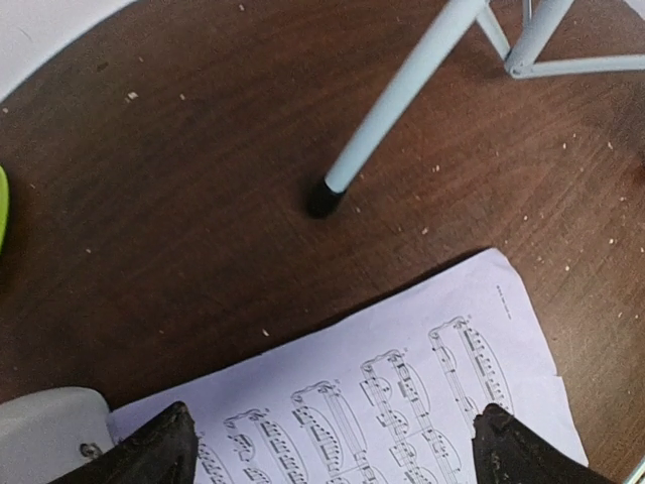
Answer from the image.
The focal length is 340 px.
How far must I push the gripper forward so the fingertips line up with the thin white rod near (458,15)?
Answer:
7.6 centimeters
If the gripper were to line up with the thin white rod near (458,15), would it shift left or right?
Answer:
right
